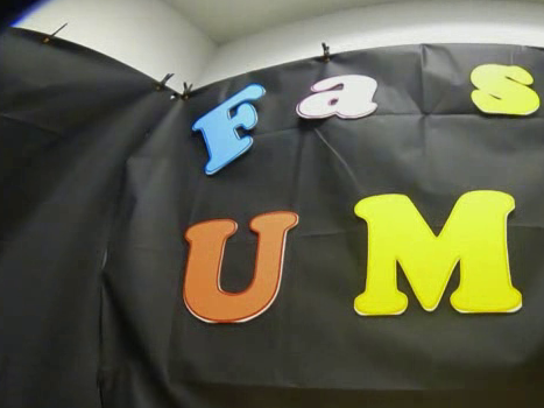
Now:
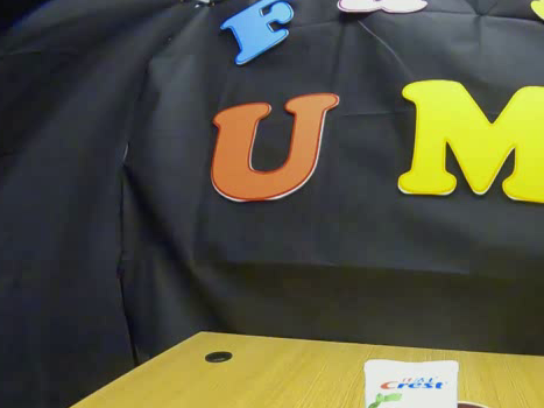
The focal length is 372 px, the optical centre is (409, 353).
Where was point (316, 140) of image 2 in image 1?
[278, 262]
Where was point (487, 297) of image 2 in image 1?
[446, 407]
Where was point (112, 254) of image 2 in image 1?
[92, 360]
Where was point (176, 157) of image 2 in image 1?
[154, 274]
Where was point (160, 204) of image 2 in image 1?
[138, 317]
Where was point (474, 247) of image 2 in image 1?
[429, 361]
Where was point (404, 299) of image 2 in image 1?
out of view
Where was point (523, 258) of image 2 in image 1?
[476, 366]
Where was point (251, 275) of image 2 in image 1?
[221, 393]
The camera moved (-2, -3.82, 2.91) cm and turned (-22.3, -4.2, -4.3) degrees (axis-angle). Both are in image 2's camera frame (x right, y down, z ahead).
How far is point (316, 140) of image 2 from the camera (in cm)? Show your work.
In image 1: (278, 262)
Lens distortion: too large to triangulate
Estimated depth ≈ 63.9 cm
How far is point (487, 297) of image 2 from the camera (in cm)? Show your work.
In image 1: (446, 407)
Lens distortion: too large to triangulate
Estimated depth ≈ 74.7 cm
